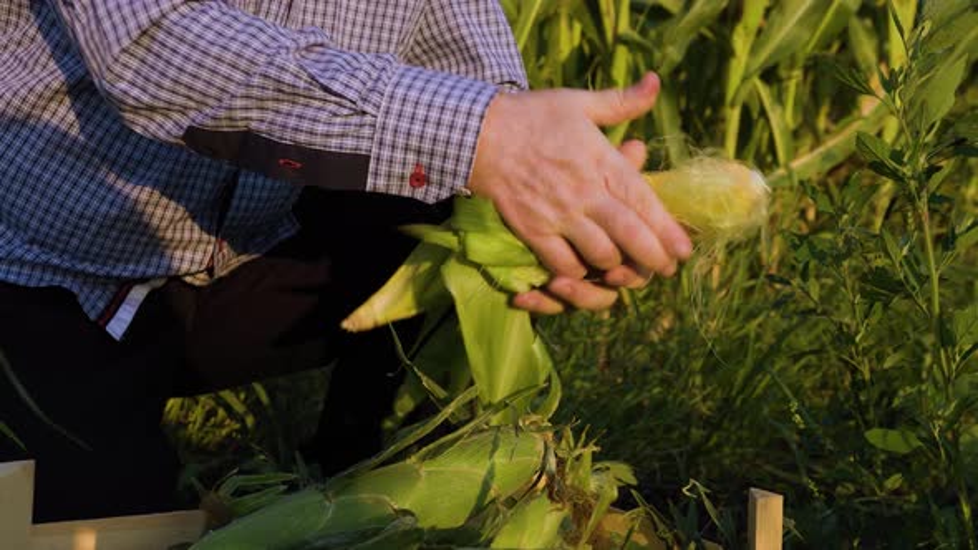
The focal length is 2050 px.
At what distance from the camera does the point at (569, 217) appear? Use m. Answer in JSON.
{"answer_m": 1.30}
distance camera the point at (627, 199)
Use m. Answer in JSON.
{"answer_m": 1.29}
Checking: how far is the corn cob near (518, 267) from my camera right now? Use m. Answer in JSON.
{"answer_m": 1.37}
